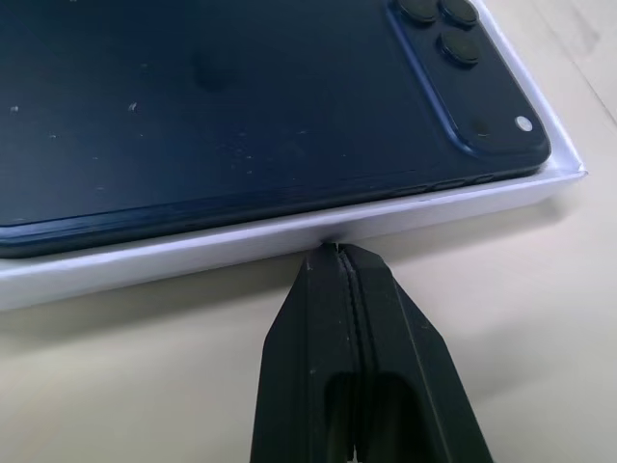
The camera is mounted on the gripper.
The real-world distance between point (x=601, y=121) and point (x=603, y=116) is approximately 0.4 cm.
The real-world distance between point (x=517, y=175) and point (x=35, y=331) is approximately 13.0 cm.
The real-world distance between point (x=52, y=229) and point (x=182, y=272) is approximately 2.8 cm.
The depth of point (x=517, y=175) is 11.0 cm.
